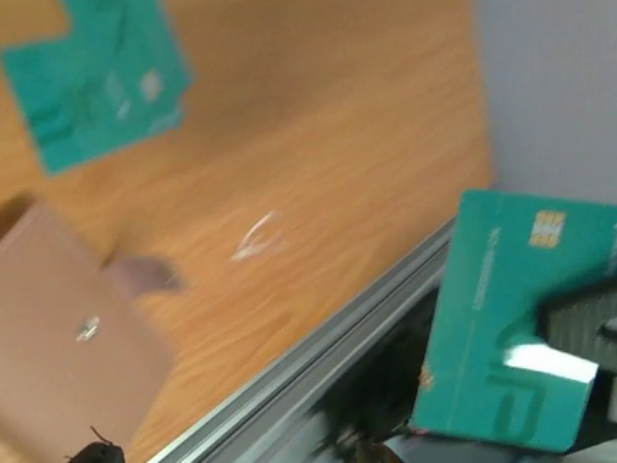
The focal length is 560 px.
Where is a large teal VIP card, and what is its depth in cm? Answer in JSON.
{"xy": [495, 386], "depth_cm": 18.7}
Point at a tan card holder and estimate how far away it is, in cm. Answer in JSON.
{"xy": [39, 337], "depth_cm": 22.3}
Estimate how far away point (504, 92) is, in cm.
60.1
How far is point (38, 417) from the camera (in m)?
0.224
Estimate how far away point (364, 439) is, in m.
0.419
